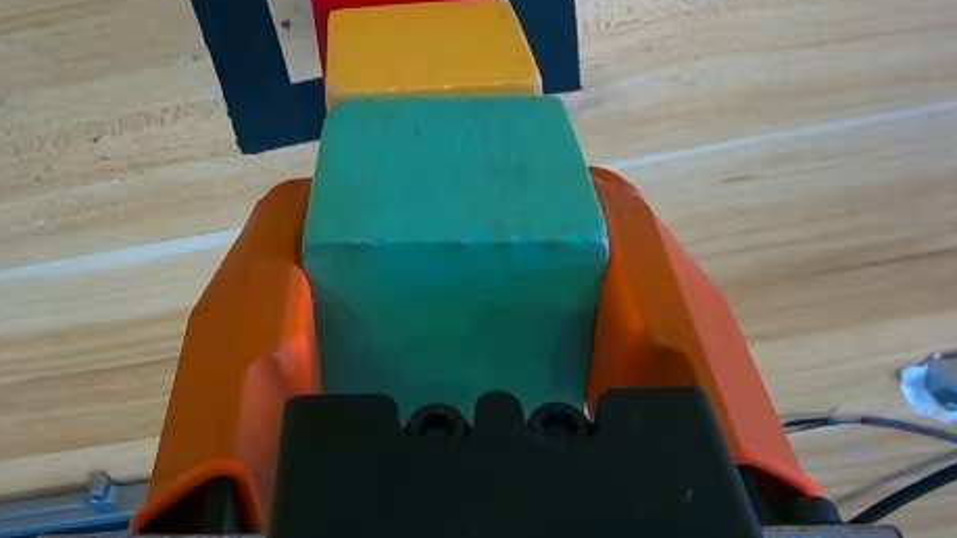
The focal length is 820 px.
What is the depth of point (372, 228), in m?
0.112
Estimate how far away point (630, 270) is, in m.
0.109
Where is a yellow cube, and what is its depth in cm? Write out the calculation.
Pixel: (451, 46)
Edge pixels: (328, 57), (525, 45)
Size in the image = √((525 - 328)² + (57 - 45)²) = 197 px
True size ≈ 3.8 cm
Distance = focal length · true size / size in the image = 820 · 3.8 / 197 = 15.8 cm
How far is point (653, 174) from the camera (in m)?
0.256
